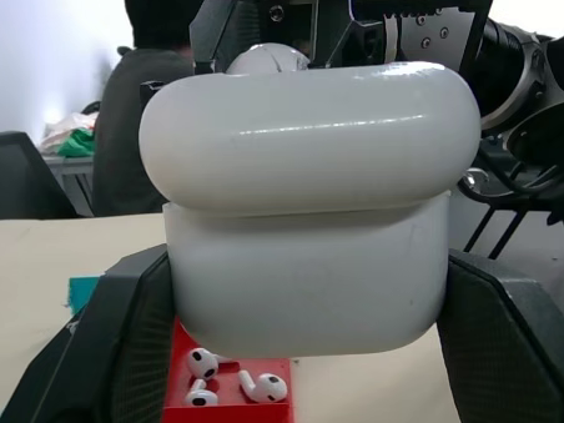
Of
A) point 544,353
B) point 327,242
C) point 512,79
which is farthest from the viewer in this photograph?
point 512,79

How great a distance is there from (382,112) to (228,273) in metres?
0.04

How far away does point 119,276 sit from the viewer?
7.9 centimetres

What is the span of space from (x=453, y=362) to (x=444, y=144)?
0.132ft

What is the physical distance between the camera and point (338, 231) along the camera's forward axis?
0.268 feet

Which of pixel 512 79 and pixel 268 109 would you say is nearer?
pixel 268 109

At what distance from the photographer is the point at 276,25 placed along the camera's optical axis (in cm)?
16.0

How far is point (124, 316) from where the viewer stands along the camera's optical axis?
0.227ft

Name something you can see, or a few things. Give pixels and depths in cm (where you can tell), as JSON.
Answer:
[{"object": "seated person", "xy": [152, 66]}, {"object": "case", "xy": [307, 216], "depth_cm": 8.2}]

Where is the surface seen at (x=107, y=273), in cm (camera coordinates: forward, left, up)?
(8.1, 2.9, -1.0)

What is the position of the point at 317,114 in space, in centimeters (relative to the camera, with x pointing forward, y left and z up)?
(7.5, -0.5, 1.5)

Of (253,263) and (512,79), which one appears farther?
(512,79)

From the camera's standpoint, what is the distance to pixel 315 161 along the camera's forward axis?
74 mm

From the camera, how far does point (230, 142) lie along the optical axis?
74 mm

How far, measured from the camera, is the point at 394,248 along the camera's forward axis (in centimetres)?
8.2

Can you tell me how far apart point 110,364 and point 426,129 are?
0.06 metres

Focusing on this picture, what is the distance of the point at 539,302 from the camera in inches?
2.78

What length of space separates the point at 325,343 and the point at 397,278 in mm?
17
